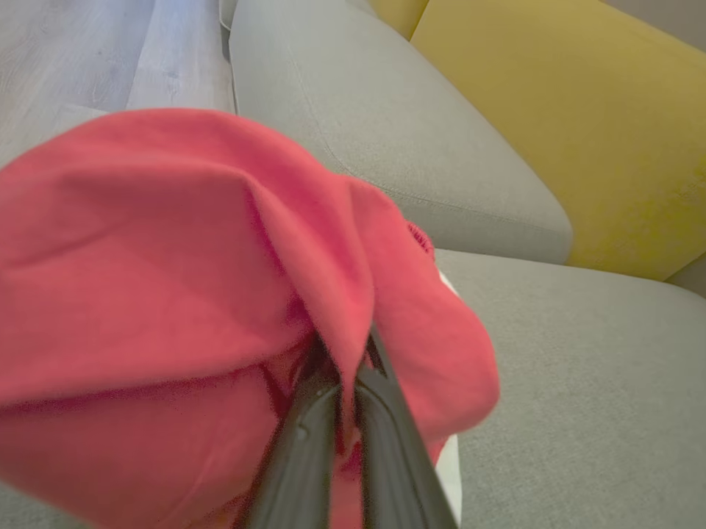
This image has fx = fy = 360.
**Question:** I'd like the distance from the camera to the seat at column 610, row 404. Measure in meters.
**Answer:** It's 0.319 meters away.

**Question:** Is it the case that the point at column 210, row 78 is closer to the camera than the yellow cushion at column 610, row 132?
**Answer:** nope

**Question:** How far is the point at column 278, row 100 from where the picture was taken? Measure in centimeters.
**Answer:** Close to 64.8 centimeters.

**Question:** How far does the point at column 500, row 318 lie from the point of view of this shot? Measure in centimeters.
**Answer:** Its depth is about 34.6 centimeters.

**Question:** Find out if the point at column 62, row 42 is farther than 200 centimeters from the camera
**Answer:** nope

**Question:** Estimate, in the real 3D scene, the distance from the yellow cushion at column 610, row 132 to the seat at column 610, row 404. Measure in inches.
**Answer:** Somewhere around 23.6 inches.

